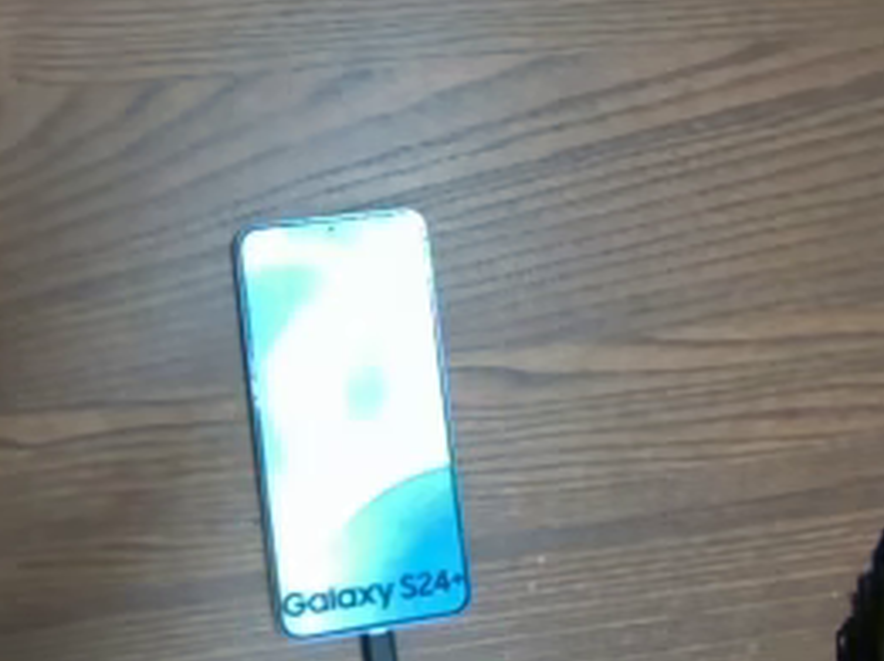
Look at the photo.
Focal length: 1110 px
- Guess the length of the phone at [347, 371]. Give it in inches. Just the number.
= 6
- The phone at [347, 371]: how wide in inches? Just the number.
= 3
